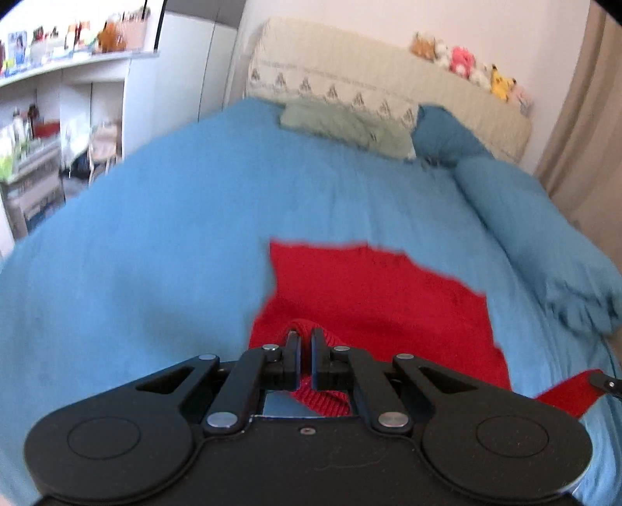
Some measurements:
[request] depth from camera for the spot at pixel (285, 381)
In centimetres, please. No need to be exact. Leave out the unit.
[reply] 10
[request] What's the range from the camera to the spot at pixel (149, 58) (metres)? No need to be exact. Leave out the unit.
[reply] 0.71
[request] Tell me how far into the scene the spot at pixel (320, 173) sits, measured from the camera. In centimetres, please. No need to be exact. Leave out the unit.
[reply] 88
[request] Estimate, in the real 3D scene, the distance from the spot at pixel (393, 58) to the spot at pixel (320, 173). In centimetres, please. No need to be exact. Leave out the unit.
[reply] 110
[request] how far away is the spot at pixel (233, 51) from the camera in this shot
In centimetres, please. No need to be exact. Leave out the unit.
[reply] 140
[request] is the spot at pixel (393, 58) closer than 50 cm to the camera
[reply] Nope.
